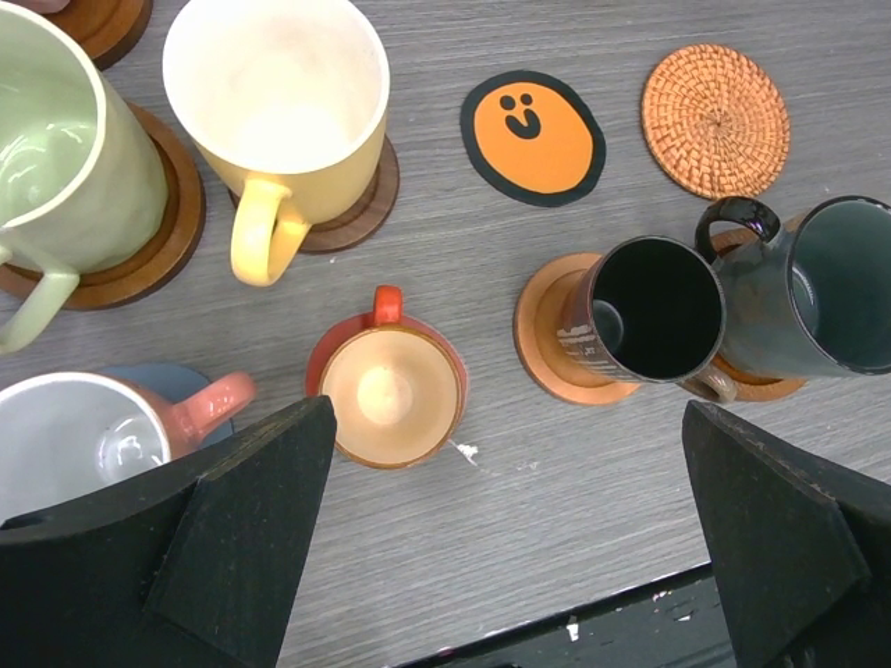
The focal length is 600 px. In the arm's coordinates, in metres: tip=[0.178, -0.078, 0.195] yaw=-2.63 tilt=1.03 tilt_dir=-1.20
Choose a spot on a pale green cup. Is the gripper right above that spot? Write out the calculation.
Pale green cup: pixel (43, 166)
Where the gripper would land: (442, 415)
Gap right in the picture ≈ -0.187 m
Gap up in the picture ≈ 0.116 m
Picture right, in the arm's axes = (cos(yaw), sin(yaw)) = (cos(-2.63), sin(-2.63)) = (-0.872, -0.490)
Picture up, in the arm's axes = (-sin(yaw), cos(yaw)) = (0.490, -0.872)
Move = gap right × picture right + gap up × picture up = -0.187 × (-0.872, -0.490) + 0.116 × (0.490, -0.872) = (0.220, -0.010) m
Goal = tip + move = (0.178, -0.078) + (0.220, -0.010) = (0.398, -0.088) m
Length of the move = √(0.220² + (-0.010)²) = 0.220 m
Lined up (within 0.02 m)? 0.220 ≥ 0.02, so no
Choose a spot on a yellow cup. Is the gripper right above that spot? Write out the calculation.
Yellow cup: pixel (273, 63)
Where the gripper would land: (442, 415)
Gap right in the picture ≈ -0.078 m
Gap up in the picture ≈ 0.149 m
Picture right, in the arm's axes = (cos(yaw), sin(yaw)) = (cos(-2.63), sin(-2.63)) = (-0.872, -0.490)
Picture up, in the arm's axes = (-sin(yaw), cos(yaw)) = (0.490, -0.872)
Move = gap right × picture right + gap up × picture up = -0.078 × (-0.872, -0.490) + 0.149 × (0.490, -0.872) = (0.141, -0.092) m
Goal = tip + move = (0.178, -0.078) + (0.141, -0.092) = (0.319, -0.170) m
Length of the move = √(0.141² + (-0.092)²) = 0.168 m
Lined up (within 0.02 m)? 0.168 ≥ 0.02, so no
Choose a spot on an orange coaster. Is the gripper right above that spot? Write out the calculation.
Orange coaster: pixel (564, 379)
Where the gripper would land: (442, 415)
Gap right in the picture ≈ 0.074 m
Gap up in the picture ≈ 0.020 m
Picture right, in the arm's axes = (cos(yaw), sin(yaw)) = (cos(-2.63), sin(-2.63)) = (-0.872, -0.490)
Picture up, in the arm's axes = (-sin(yaw), cos(yaw)) = (0.490, -0.872)
Move = gap right × picture right + gap up × picture up = 0.074 × (-0.872, -0.490) + 0.020 × (0.490, -0.872) = (-0.055, -0.054) m
Goal = tip + move = (0.178, -0.078) + (-0.055, -0.054) = (0.123, -0.132) m
Length of the move = √((-0.055)² + (-0.054)²) = 0.077 m
Lined up (within 0.02 m)? 0.077 ≥ 0.02, so no
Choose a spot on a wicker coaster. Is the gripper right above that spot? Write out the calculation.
Wicker coaster: pixel (712, 105)
Where the gripper would land: (442, 415)
Gap right in the picture ≈ 0.178 m
Gap up in the picture ≈ 0.201 m
Picture right, in the arm's axes = (cos(yaw), sin(yaw)) = (cos(-2.63), sin(-2.63)) = (-0.872, -0.490)
Picture up, in the arm's axes = (-sin(yaw), cos(yaw)) = (0.490, -0.872)
Move = gap right × picture right + gap up × picture up = 0.178 × (-0.872, -0.490) + 0.201 × (0.490, -0.872) = (-0.057, -0.262) m
Goal = tip + move = (0.178, -0.078) + (-0.057, -0.262) = (0.121, -0.340) m
Length of the move = √((-0.057)² + (-0.262)²) = 0.268 m
Lined up (within 0.02 m)? 0.268 ≥ 0.02, so no
